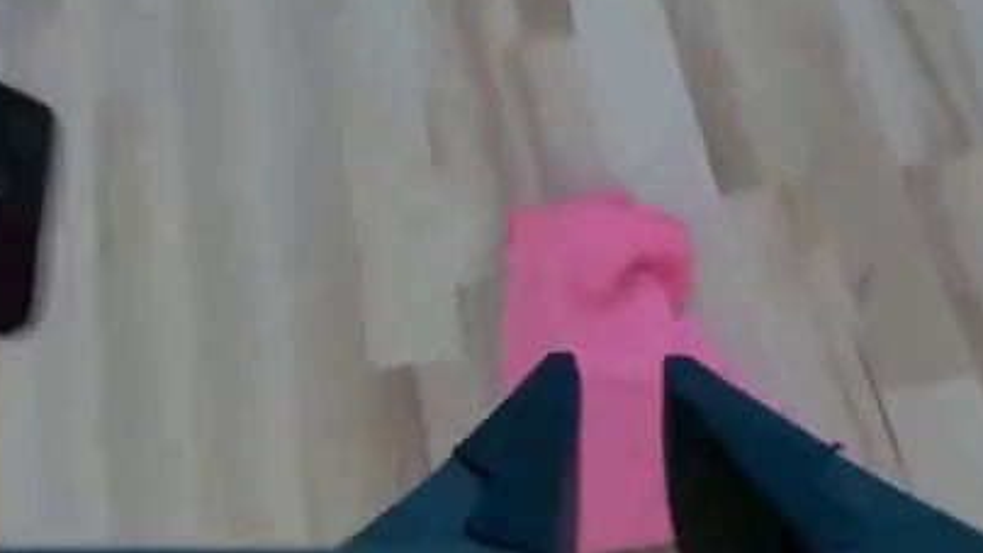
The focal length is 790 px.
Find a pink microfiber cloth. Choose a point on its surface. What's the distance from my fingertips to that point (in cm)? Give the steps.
Where the fingertips would meet: at (626, 397), depth ≈ 11.0 cm
Pink microfiber cloth: at (599, 254), depth ≈ 32.3 cm
Forward = object depth - fingertip depth = 32.3 - 11.0 = 21.3 cm
Right of the fingertips ≈ 0.9 cm
Down from the fingertips ≈ -2.1 cm
Straight-line distance = √(forward² + right² + down²) = √(21.3² + 0.9² + (-2.1)²) = 21.4 cm
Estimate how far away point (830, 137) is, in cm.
37.5
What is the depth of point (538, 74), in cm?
39.8
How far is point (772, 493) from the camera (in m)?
0.067
